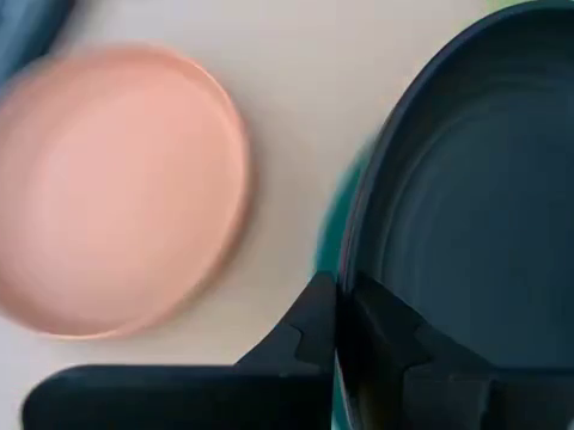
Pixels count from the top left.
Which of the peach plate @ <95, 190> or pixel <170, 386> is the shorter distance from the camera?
pixel <170, 386>

